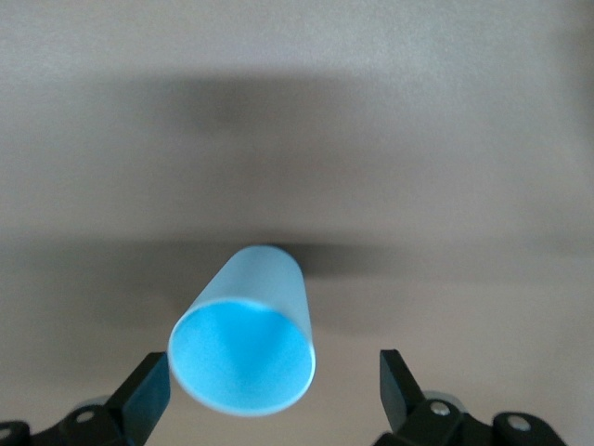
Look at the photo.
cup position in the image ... column 261, row 289
